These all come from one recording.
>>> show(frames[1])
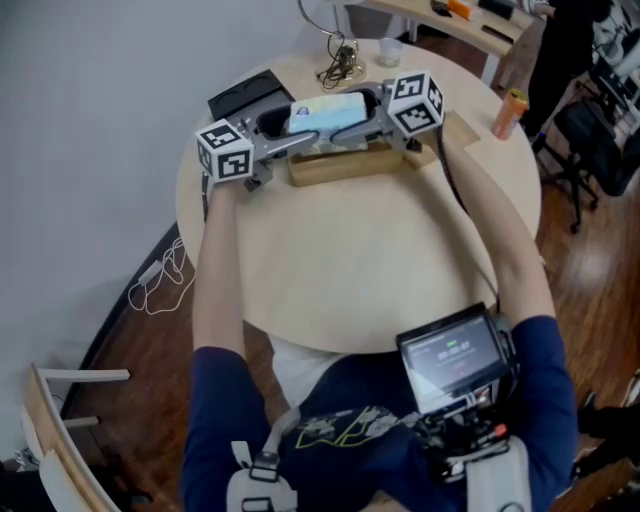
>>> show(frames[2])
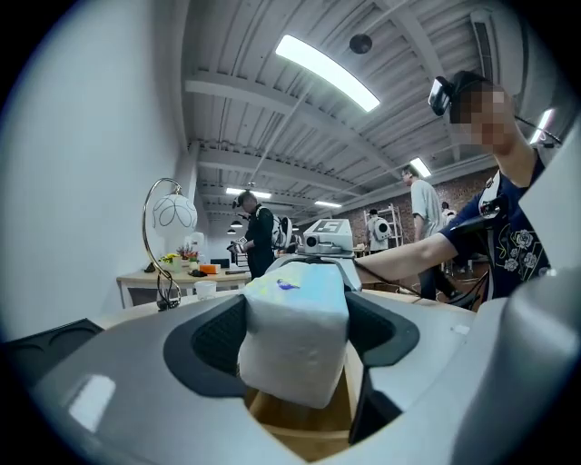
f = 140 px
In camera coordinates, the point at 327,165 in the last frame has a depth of 321 cm.
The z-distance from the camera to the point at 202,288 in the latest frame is 40 cm.
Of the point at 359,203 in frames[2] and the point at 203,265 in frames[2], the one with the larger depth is the point at 359,203 in frames[2].
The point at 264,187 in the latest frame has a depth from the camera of 408 cm.
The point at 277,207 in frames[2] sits 478 cm from the camera.
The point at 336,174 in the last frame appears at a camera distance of 362 cm.
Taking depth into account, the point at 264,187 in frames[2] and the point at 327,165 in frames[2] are 197 cm apart.
